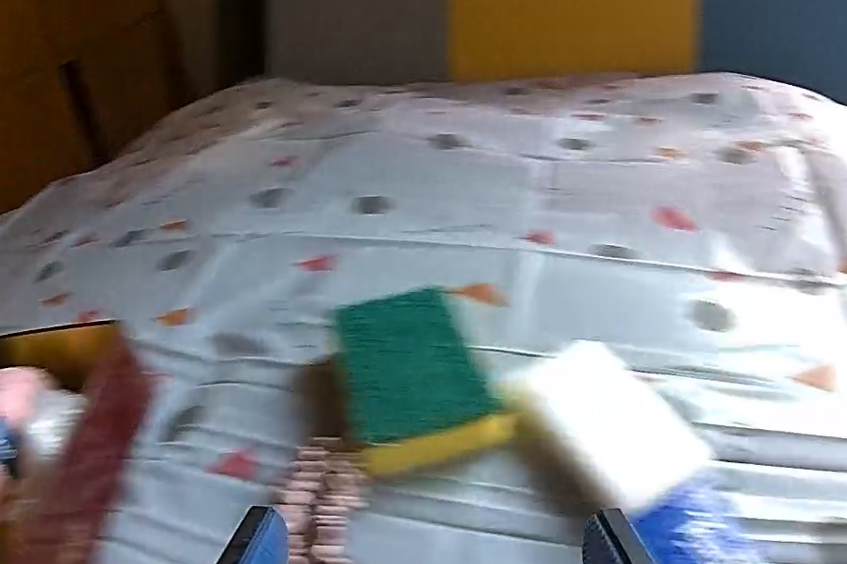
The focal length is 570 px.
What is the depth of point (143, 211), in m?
0.523
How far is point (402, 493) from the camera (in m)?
0.262
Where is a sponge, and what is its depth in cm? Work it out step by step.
Location: (419, 403)
Edges: (346, 398), (473, 361)
Size in the image = √((473 − 346)² + (398 − 361)²) = 132 px
Real size ≈ 6.5 cm
Distance = focal length × real size ÷ size in the image = 570 × 6.5 ÷ 132 = 28.1 cm
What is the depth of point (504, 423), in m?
0.266
